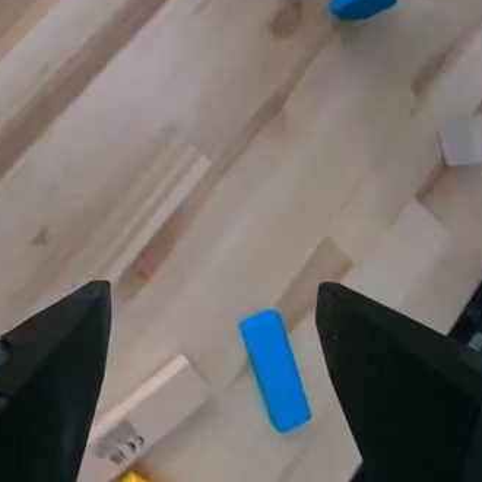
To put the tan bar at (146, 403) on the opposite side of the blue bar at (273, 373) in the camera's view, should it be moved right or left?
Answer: Right.
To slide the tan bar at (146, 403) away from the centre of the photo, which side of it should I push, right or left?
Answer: Right.
